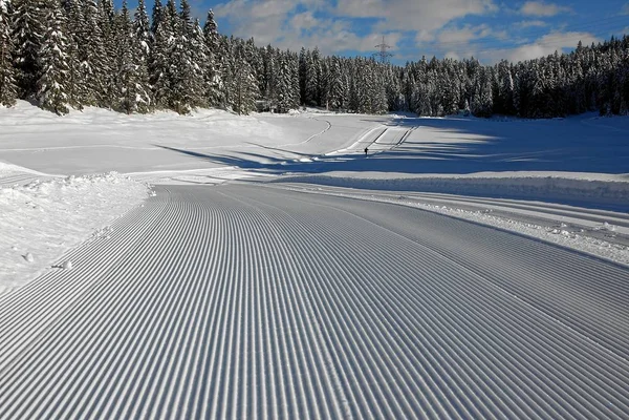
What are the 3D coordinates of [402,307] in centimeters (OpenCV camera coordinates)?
(101, 111, 509)

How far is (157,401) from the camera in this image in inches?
126

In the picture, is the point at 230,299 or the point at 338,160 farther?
the point at 338,160

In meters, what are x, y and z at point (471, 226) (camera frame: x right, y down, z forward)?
(3.68, 0.38, 10.40)

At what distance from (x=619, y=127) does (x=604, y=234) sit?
6569 centimetres

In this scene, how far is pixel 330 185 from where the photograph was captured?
2639 centimetres

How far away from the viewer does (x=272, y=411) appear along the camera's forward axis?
3.12 metres

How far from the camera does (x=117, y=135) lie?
1722 inches

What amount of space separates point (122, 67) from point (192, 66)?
945cm

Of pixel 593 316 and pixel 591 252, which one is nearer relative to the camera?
pixel 593 316

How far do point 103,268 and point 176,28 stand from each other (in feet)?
193

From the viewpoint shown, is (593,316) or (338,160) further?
(338,160)

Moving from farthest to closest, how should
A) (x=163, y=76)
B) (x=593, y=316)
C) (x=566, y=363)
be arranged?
1. (x=163, y=76)
2. (x=593, y=316)
3. (x=566, y=363)

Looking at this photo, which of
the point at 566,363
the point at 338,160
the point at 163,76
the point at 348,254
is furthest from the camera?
the point at 163,76

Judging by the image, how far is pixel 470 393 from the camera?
337 centimetres

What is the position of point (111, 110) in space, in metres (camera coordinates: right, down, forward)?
(-24.33, -11.88, 53.16)

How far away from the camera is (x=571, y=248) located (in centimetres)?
801

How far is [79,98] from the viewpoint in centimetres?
4903

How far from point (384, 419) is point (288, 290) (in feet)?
9.16

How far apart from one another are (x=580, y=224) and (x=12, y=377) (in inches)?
473

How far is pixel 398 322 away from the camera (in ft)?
15.2

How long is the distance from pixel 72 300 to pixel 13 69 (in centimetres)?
4741

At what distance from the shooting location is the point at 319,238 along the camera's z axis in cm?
886
